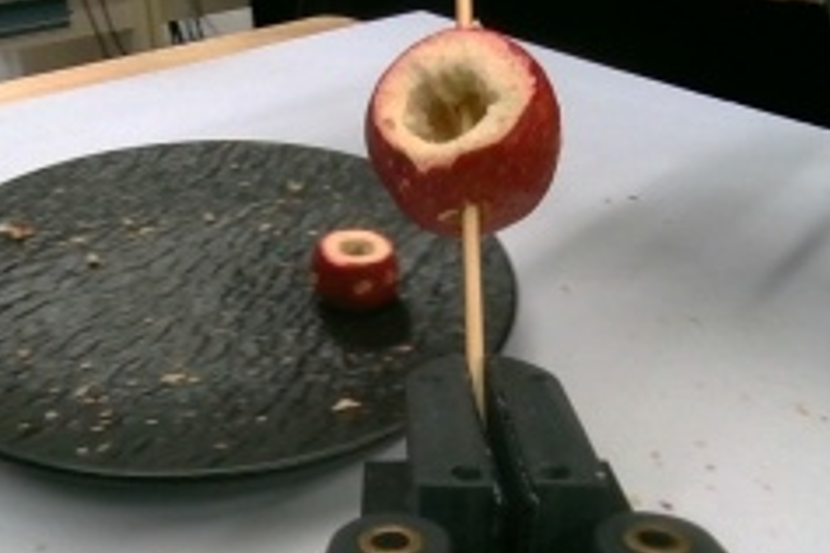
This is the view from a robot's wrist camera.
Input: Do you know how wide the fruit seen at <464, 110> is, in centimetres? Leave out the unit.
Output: 2.7
